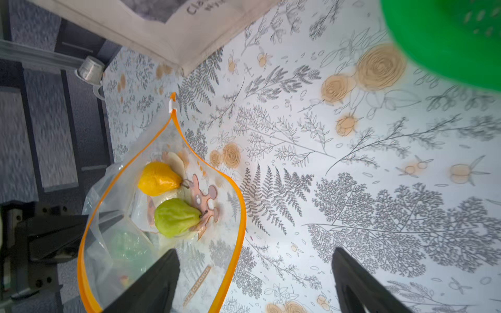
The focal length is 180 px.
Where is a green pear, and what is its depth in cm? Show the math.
Location: (176, 216)
Edge pixels: (168, 200), (184, 232)
Apparent span = √((184 − 168)² + (232 − 200)²) = 36 px
Actual span ≈ 6.5 cm
Distance from the camera = focal length × actual span ÷ apparent span = 180 × 6.5 ÷ 36 = 32.5 cm
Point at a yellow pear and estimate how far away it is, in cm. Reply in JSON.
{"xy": [158, 178], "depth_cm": 35.5}
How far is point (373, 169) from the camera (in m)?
0.18
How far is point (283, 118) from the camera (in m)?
0.23
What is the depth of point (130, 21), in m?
0.24
